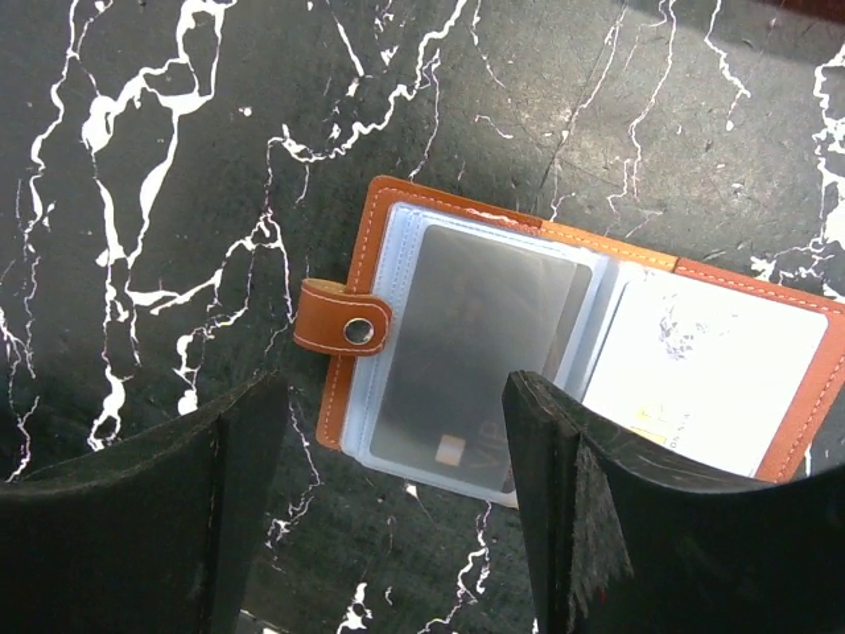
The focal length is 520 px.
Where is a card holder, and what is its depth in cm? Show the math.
Pixel: (465, 291)
Edge pixels: (299, 300), (808, 441)
Size in the image = sqrt((808 - 299)**2 + (441 - 300)**2) = 528 px
Real size ~ 16.7 cm
Depth = focal length * real size / size in the image = 520 * 16.7 / 528 = 16.4 cm
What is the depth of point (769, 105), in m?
0.150
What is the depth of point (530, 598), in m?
0.209
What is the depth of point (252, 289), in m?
0.193
